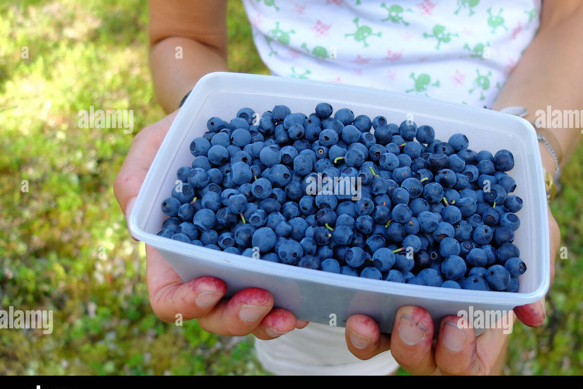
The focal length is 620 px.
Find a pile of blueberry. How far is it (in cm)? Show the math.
Pixel: (350, 199)
Opposite edges: (177, 175), (518, 223)
Apparent size = sqrt((518 - 177)^2 + (223 - 175)^2) = 344 px
Physical size ≈ 17.0 cm
Depth = focal length * physical size / apparent size = 620 * 17.0 / 344 = 30.6 cm
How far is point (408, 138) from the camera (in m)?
0.336
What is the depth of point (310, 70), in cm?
40.7
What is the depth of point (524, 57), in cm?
42.0
